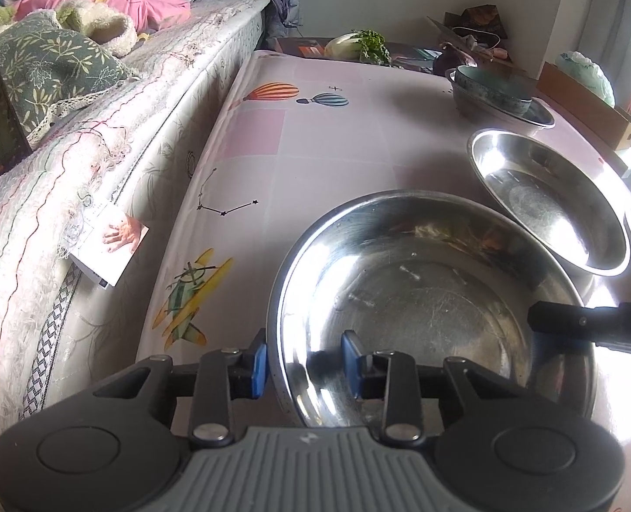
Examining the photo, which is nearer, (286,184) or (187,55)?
(286,184)

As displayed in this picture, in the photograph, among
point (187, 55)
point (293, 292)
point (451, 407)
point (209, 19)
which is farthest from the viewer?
point (209, 19)

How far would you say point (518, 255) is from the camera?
0.188m

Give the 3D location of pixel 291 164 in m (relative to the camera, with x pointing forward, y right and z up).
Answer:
(0.276, -0.020, 0.080)

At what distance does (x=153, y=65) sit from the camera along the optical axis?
1.028ft

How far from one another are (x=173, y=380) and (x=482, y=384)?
3.54 inches

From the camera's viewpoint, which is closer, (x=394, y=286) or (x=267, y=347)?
(x=267, y=347)

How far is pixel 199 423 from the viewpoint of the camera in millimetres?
59

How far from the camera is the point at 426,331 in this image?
0.580ft

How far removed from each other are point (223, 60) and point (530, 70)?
1.497 meters

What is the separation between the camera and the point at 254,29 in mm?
1035

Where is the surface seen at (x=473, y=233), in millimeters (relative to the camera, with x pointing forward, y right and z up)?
(200, 106, 15)

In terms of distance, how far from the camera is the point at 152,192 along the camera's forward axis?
339 mm

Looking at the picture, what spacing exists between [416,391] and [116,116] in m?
0.287

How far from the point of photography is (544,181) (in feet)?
0.966

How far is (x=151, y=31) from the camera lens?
1.690 ft

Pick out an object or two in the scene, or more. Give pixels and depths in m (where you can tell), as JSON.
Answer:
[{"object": "card", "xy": [108, 243], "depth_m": 0.205}, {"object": "cardboard box", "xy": [584, 99]}, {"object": "pink table", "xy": [304, 147], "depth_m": 0.293}, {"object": "steel basin", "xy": [476, 104], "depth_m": 0.337}, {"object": "large steel bowl", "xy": [427, 295], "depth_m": 0.190}]

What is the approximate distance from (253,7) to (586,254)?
1125 millimetres
